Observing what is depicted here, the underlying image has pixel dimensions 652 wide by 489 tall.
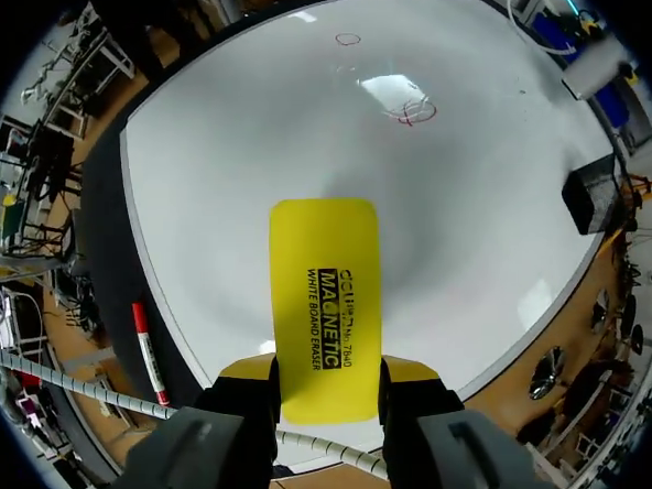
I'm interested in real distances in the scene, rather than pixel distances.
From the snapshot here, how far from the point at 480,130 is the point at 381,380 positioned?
0.26 metres

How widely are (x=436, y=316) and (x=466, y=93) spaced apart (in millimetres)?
258

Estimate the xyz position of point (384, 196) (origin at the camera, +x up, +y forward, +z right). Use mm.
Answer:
(42, 195, 51)

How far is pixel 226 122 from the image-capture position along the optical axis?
0.22 m

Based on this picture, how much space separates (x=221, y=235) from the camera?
0.675ft

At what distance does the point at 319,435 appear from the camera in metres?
0.18

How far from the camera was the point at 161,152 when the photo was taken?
0.23 metres

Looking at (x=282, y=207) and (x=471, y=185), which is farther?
(x=471, y=185)

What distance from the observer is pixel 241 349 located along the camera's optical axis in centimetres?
19.3

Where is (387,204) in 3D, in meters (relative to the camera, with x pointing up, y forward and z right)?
(0.035, 0.194, 0.052)

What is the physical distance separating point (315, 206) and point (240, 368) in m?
0.07

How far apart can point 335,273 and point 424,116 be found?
20.5 centimetres

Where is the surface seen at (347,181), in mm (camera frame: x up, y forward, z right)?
(56, 199, 19)

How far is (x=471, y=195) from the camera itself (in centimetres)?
18.7

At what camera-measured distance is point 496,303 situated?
0.572 feet

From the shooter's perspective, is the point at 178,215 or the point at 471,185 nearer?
the point at 471,185

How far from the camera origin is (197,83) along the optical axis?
236mm

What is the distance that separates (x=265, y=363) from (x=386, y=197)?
162 millimetres

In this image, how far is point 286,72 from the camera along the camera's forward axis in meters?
0.22

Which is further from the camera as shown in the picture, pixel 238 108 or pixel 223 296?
pixel 238 108

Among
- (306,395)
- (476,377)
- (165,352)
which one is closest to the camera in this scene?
(306,395)

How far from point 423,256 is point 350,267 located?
11.8 cm

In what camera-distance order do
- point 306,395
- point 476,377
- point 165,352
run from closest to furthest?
point 306,395 < point 476,377 < point 165,352
